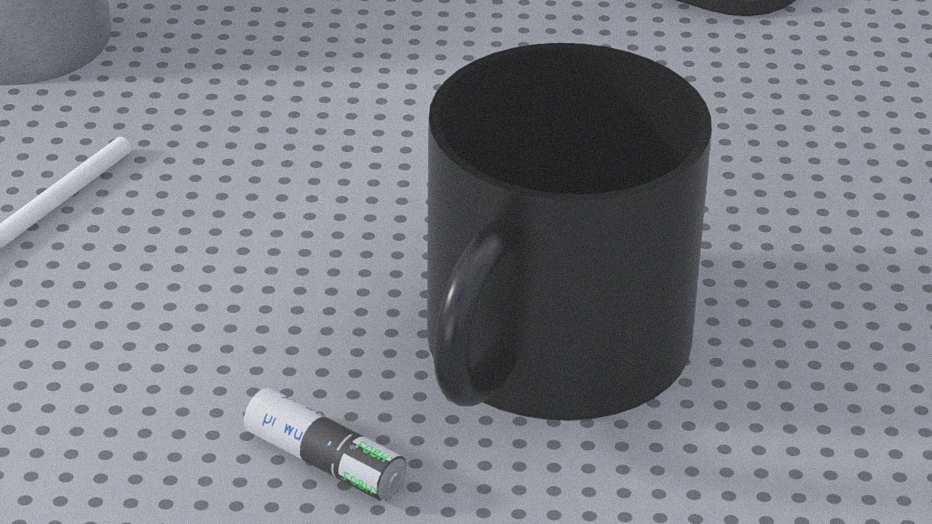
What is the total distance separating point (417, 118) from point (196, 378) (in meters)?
0.157

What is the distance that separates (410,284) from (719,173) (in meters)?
0.123

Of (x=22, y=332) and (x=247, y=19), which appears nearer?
(x=22, y=332)

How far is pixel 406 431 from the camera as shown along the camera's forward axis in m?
0.712

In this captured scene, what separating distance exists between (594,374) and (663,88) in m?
0.090

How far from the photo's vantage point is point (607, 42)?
34.93 inches

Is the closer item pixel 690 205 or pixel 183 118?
pixel 690 205

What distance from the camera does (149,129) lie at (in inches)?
32.95

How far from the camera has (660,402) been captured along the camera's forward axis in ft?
2.376

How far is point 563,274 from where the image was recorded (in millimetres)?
683

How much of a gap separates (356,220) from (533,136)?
78 millimetres

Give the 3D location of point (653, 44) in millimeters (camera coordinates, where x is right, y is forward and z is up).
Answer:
(69, 887, 81)

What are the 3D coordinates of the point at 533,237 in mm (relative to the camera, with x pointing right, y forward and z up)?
(19, 677, 7)

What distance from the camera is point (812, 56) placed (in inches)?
34.71

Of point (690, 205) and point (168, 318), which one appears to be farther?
point (168, 318)

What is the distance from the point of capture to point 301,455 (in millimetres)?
694

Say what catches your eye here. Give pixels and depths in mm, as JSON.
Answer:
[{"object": "battery", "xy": [325, 444], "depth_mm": 688}]

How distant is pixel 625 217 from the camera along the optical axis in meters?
0.674
